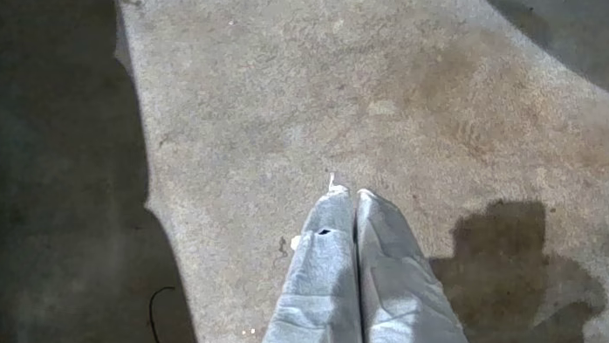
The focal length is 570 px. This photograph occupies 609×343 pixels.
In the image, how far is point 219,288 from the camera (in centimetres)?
57.3

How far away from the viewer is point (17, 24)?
1.954ft

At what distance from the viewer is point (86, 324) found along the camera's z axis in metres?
0.563

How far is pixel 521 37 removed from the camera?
0.612 m

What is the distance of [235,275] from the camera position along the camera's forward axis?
575mm

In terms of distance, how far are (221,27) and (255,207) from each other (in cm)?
18.9

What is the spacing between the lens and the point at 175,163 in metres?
0.586

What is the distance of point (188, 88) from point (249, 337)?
26.4 cm

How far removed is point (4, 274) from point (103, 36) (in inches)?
10.41

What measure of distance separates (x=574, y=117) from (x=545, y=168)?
61 mm

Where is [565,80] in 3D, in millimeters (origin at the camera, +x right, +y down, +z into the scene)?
(274, -93, 609)

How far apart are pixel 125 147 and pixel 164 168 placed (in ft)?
0.150

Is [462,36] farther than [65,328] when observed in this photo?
Yes

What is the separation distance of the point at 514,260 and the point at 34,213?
49.9 centimetres

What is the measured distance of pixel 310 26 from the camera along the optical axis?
0.607 m

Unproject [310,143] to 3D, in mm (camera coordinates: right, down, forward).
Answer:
(6, -27, 593)

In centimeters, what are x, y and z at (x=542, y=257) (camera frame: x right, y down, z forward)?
(24.9, 9.2, 58.8)

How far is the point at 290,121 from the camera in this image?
595 mm

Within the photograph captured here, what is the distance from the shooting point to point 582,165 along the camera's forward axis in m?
0.599
